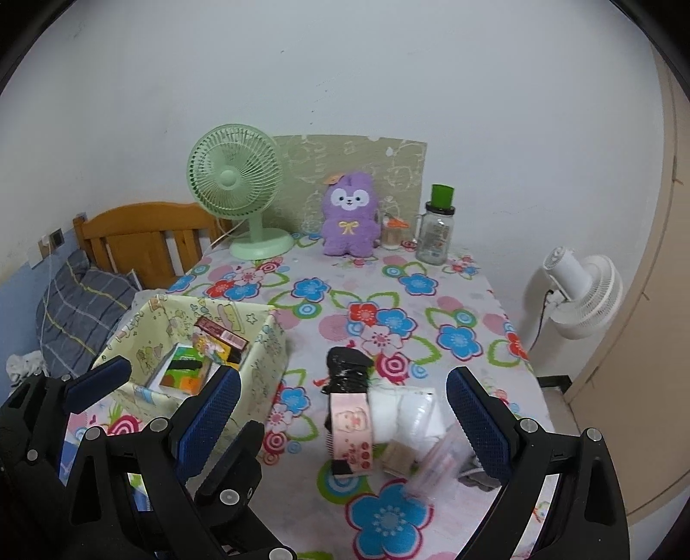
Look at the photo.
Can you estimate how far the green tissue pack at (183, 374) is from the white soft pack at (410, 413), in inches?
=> Roughly 10.8 inches.
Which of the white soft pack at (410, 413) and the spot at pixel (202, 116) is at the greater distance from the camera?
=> The spot at pixel (202, 116), it's more distant.
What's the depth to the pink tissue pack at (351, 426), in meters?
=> Approximately 0.254 meters.
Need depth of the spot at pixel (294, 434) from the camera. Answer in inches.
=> Somewhere near 10.5 inches.
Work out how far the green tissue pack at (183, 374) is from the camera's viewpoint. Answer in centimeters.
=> 28.1 centimeters, roughly.
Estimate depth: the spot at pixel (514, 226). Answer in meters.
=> Approximately 0.664 meters.
